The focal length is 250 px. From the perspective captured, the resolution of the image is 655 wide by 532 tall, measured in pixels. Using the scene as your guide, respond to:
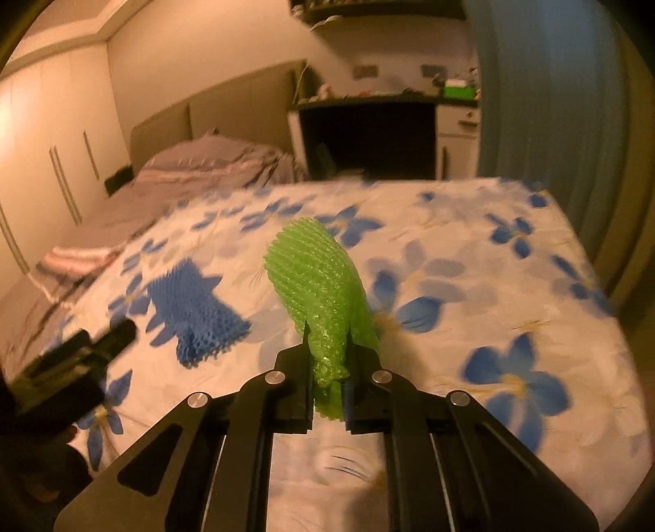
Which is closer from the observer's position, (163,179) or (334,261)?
(334,261)

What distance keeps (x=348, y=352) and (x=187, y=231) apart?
413 millimetres

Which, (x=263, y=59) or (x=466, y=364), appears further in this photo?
(x=263, y=59)

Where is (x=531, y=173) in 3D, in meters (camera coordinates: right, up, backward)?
(0.579, 0.265, -0.500)

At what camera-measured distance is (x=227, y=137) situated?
4.636 ft

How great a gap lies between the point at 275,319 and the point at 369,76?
1.69 metres

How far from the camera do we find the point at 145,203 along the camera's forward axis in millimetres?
1079

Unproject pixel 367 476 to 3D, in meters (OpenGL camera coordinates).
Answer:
(0.024, -0.123, -0.110)

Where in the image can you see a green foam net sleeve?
[319,282]

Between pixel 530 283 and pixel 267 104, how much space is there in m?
1.57

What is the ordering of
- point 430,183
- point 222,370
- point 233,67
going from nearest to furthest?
point 222,370 → point 430,183 → point 233,67

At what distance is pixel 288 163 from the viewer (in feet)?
3.92

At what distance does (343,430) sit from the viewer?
0.450ft

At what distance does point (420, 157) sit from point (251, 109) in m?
1.05

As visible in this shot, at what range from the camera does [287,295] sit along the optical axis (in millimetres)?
134

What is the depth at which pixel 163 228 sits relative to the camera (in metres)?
0.44

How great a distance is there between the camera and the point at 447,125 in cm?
92.0

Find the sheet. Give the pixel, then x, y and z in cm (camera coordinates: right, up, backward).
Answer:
(470, 254), at (16.3, 1.5, -25.1)

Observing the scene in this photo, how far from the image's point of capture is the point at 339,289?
4.81 inches
